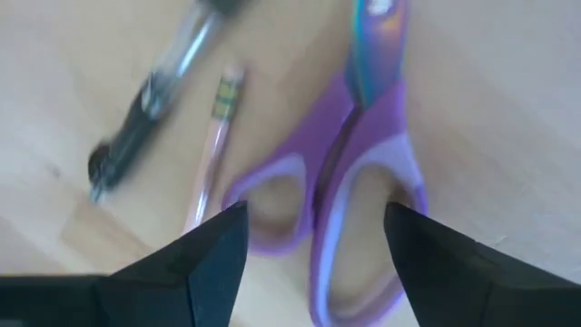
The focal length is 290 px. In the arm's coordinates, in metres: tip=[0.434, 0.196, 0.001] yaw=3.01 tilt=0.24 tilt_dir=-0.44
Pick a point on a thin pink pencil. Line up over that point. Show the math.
Thin pink pencil: pixel (232, 77)
Where the gripper would land: (318, 212)
Error right in the picture ≈ -0.031 m
Error up in the picture ≈ 0.048 m
Picture right, in the arm's axes = (cos(yaw), sin(yaw)) = (cos(3.01), sin(3.01)) = (-0.991, 0.131)
Picture up, in the arm's axes = (-sin(yaw), cos(yaw)) = (-0.131, -0.991)
Move = error right × picture right + error up × picture up = -0.031 × (-0.991, 0.131) + 0.048 × (-0.131, -0.991) = (0.024, -0.052) m
New position = tip + move = (0.434, 0.196) + (0.024, -0.052) = (0.458, 0.144) m
Length of the move = √(0.024² + (-0.052)²) = 0.057 m
Lined up already (within 0.02 m)? 0.057 ≥ 0.02, so no
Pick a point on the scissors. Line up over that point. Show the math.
Scissors: pixel (364, 94)
Where the gripper would land: (318, 212)
Error right in the picture ≈ 0.014 m
Error up in the picture ≈ 0.043 m
Picture right, in the arm's axes = (cos(yaw), sin(yaw)) = (cos(3.01), sin(3.01)) = (-0.991, 0.131)
Picture up, in the arm's axes = (-sin(yaw), cos(yaw)) = (-0.131, -0.991)
Move = error right × picture right + error up × picture up = 0.014 × (-0.991, 0.131) + 0.043 × (-0.131, -0.991) = (-0.020, -0.041) m
New position = tip + move = (0.434, 0.196) + (-0.020, -0.041) = (0.414, 0.155) m
Length of the move = √((-0.020)² + (-0.041)²) = 0.046 m
Lined up already (within 0.02 m)? 0.046 ≥ 0.02, so no
